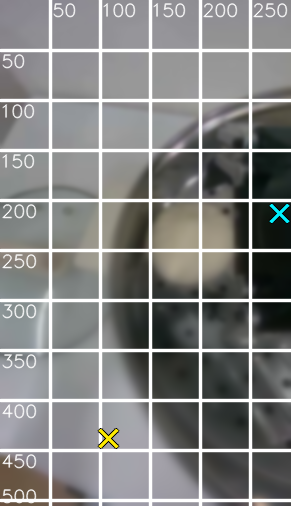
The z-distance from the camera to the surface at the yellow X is 33.3 centimetres.
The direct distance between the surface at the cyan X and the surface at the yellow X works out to 35.3 centimetres.
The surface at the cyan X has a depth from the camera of 12.6 centimetres.
